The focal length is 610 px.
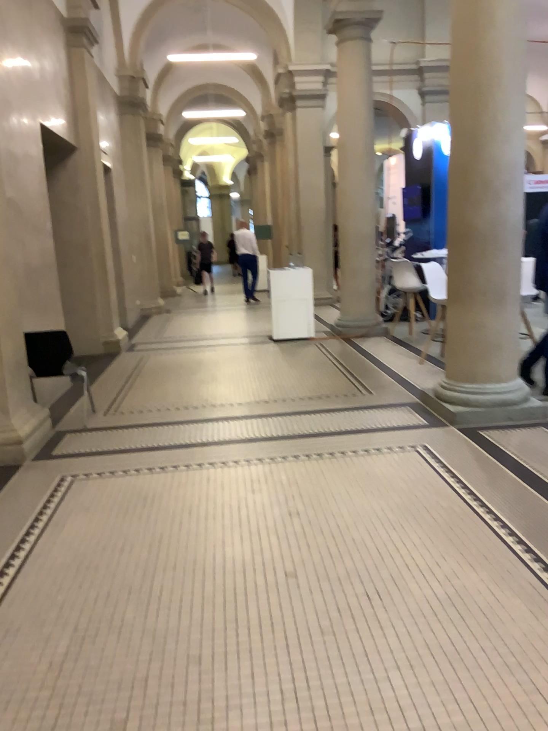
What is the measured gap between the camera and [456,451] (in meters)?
4.01

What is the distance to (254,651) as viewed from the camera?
218 centimetres

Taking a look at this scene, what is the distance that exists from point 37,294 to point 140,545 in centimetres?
256

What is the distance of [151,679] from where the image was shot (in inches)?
81.1

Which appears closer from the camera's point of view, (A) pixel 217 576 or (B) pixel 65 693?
(B) pixel 65 693

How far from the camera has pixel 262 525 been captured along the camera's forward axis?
3.14 m

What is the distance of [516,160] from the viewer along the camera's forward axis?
4.26 meters

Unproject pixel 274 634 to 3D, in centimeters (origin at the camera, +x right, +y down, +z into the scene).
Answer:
(0, 103, 226)

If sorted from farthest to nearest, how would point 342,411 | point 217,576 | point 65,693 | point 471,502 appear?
point 342,411 > point 471,502 > point 217,576 > point 65,693

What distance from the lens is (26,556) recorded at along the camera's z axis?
294cm

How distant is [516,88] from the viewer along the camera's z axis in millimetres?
4203

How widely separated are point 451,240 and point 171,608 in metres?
3.25

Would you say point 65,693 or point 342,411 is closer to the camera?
point 65,693

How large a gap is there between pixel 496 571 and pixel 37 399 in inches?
136

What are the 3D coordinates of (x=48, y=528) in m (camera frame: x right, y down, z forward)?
(-1.19, 0.91, 3.22)

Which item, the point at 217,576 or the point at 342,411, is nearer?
the point at 217,576

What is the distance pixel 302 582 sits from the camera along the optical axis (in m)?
2.60

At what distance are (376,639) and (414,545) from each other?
0.72 metres

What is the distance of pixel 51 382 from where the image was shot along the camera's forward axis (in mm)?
4770

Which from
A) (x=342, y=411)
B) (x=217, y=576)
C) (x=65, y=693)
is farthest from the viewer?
(x=342, y=411)

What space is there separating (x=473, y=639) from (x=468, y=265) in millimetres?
2919

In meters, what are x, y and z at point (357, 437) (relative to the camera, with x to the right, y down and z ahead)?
(0.61, 0.58, 4.42)

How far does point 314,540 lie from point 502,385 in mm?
2286
